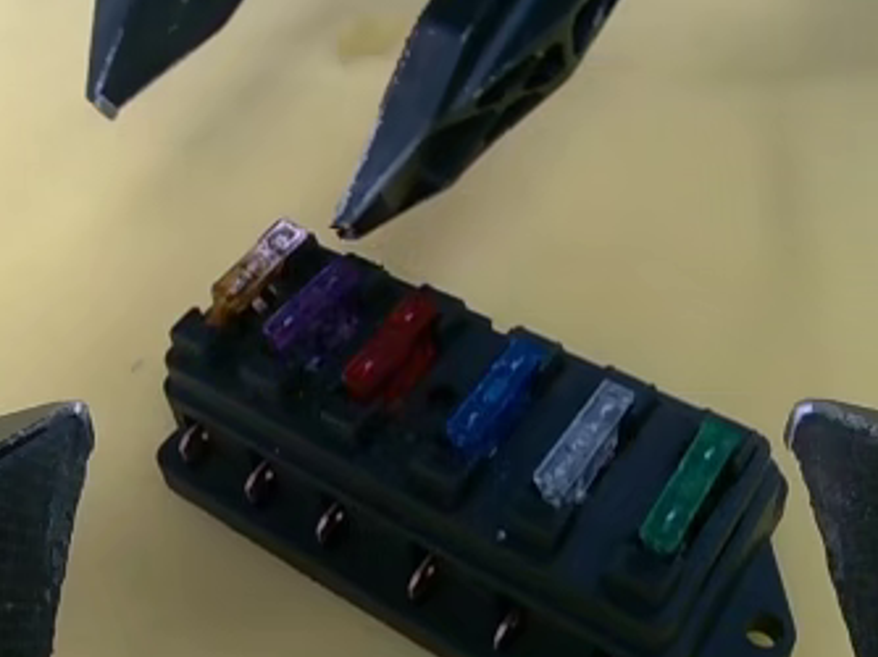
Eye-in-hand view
**Estimate the distance that separates the black fuse box seen at x=608, y=632 and the purple fuse seen at x=316, y=321.**
6.7 centimeters

**Give the true size of the purple fuse seen at x=316, y=321 along its longest axis.**
2.0 centimeters

**What gripper opening do I need for the purple fuse seen at x=316, y=321?**
1.1 centimeters

**Range to the purple fuse seen at x=316, y=321?**
17.3 centimeters

